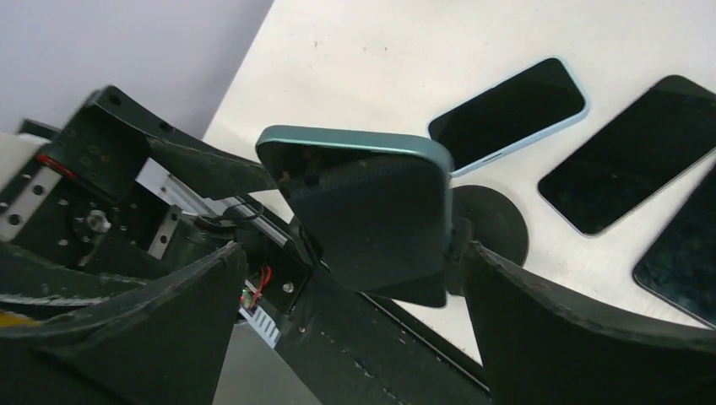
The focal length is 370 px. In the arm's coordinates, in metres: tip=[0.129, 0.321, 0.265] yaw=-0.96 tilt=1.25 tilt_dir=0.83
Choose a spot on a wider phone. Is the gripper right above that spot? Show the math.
Wider phone: pixel (361, 180)
Going straight down, the gripper lands at: (396, 260)
Error right in the picture: about 0.014 m (measured parallel to the ground, though from here the point appears left of the landing spot)
Error up in the picture: about 0.021 m
Picture right, in the arm's axes = (cos(yaw), sin(yaw)) = (cos(-0.96), sin(-0.96)) = (0.574, -0.819)
Picture up, in the arm's axes = (-sin(yaw), cos(yaw)) = (0.819, 0.574)
Move = error right * picture right + error up * picture up = 0.014 * (0.574, -0.819) + 0.021 * (0.819, 0.574) = (0.025, 0.001) m
New position = tip + move = (0.129, 0.321) + (0.025, 0.001) = (0.154, 0.322) m
Distance to move = sqrt(0.025^2 + 0.001^2) = 0.025 m
Lined up (within 0.02 m)? 0.025 >= 0.02, so no
